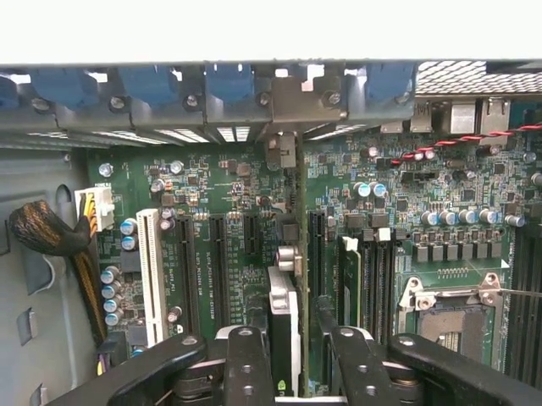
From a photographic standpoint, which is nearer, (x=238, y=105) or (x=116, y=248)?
(x=238, y=105)

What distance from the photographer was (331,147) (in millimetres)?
209

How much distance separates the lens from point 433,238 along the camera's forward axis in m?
0.222

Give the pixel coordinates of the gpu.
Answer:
(286, 330)

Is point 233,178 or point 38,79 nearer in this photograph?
point 38,79

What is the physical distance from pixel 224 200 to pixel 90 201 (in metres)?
0.075

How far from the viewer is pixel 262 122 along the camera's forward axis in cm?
9.9

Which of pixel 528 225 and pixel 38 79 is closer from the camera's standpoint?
pixel 38 79

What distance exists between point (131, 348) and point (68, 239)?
0.337 feet

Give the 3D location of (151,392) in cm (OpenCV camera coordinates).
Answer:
(-3.0, 4.7, 8.3)

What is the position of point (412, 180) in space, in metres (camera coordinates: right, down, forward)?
(0.087, -0.016, 0.204)

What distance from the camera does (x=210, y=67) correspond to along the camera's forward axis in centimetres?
8.1

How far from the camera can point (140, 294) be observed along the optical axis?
212mm

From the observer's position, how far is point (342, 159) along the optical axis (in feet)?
0.691

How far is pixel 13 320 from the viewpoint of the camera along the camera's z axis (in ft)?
0.465

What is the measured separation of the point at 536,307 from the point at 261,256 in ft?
0.647

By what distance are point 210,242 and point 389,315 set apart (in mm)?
129

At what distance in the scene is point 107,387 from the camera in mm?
76
